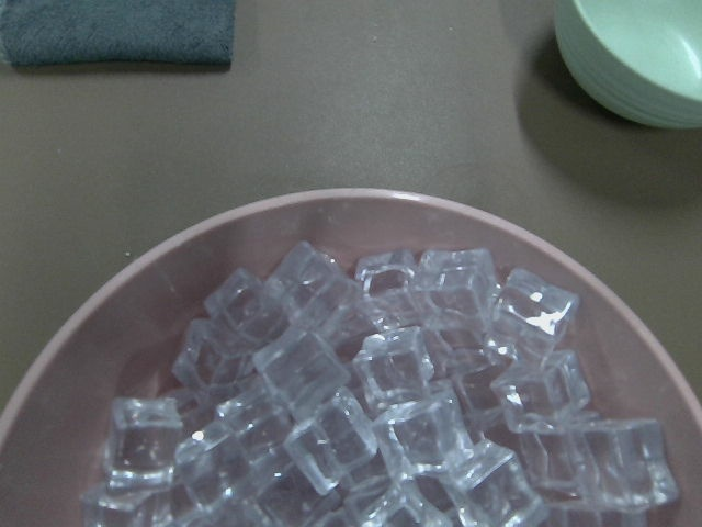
(1) Grasp planning: width of the ice at [147, 425]?
Solution: 2.1 cm
